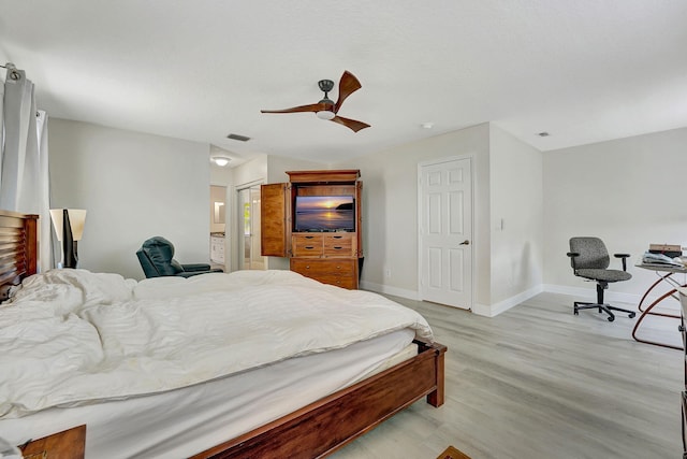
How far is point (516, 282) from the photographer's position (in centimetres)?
414

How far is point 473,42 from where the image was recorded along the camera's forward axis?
6.61 feet

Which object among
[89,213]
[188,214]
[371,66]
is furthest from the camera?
[188,214]

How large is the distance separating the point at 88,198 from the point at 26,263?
1846mm

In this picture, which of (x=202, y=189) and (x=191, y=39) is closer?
(x=191, y=39)

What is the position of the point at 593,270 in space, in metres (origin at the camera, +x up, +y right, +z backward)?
(-0.52, 3.15, -3.64)

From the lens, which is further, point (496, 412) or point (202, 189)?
point (202, 189)

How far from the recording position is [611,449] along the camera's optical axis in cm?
144

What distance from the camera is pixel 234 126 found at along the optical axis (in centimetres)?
368

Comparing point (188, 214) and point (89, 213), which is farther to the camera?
point (188, 214)

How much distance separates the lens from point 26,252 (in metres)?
2.06

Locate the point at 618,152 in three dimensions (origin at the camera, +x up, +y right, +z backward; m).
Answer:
(1.13, 4.03, -4.21)

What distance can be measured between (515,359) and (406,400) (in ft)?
4.54

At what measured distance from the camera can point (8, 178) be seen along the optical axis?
75.1 inches

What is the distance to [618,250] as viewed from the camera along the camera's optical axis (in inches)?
166

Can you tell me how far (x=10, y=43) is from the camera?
199 cm

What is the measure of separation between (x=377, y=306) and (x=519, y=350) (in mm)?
1763

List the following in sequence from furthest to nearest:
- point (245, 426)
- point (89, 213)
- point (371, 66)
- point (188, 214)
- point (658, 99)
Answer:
point (188, 214)
point (89, 213)
point (658, 99)
point (371, 66)
point (245, 426)

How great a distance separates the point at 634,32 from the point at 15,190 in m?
4.26

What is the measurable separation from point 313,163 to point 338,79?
3.19 meters

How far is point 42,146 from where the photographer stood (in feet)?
8.90

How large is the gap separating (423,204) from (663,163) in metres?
3.19

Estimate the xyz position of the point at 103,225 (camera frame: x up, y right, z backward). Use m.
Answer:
(0.05, -3.03, -3.64)
